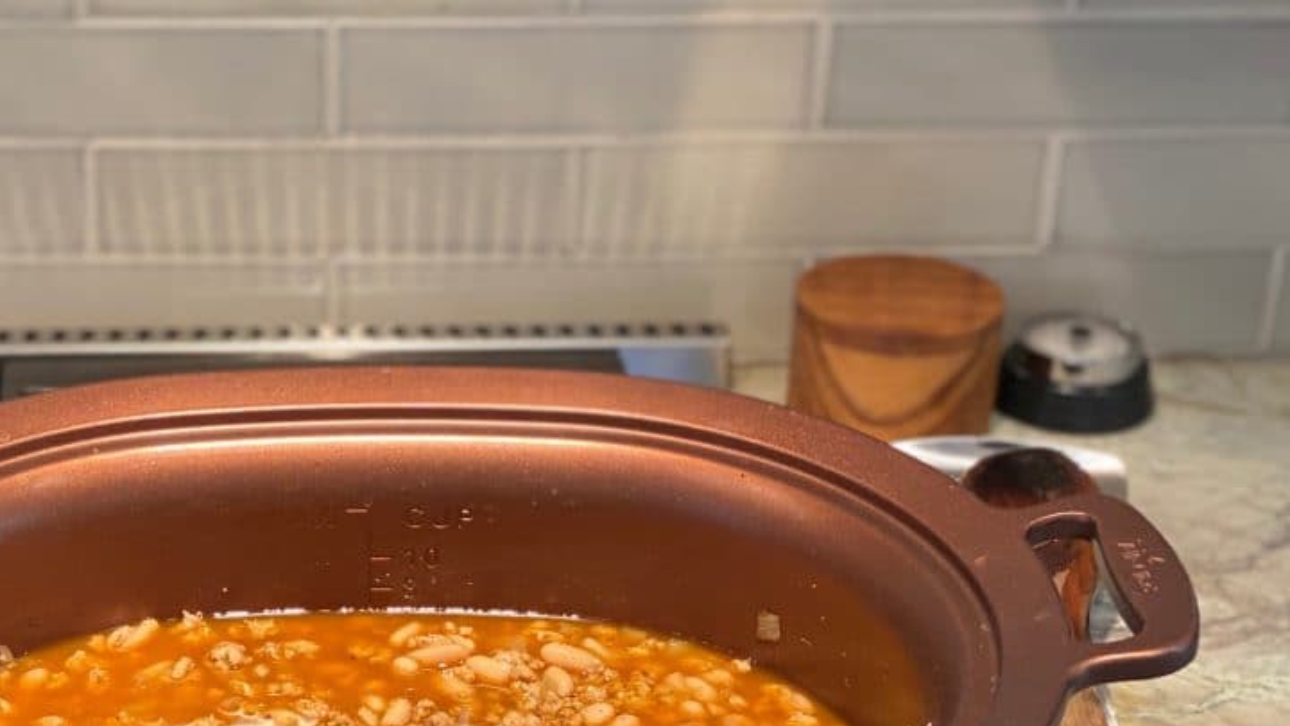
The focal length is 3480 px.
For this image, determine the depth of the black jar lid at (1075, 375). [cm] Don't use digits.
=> One hundred thirty-two centimetres
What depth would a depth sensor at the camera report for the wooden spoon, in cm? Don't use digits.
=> One hundred ten centimetres
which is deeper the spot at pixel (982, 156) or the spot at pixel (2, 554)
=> The spot at pixel (982, 156)
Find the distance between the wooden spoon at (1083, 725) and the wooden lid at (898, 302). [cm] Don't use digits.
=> Twenty-three centimetres
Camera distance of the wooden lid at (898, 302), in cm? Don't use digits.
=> One hundred twenty-eight centimetres
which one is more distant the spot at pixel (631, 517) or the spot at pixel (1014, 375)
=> The spot at pixel (1014, 375)
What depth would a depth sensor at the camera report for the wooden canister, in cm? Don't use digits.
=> One hundred twenty-six centimetres
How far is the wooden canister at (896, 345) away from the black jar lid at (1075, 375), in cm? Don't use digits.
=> Ten centimetres
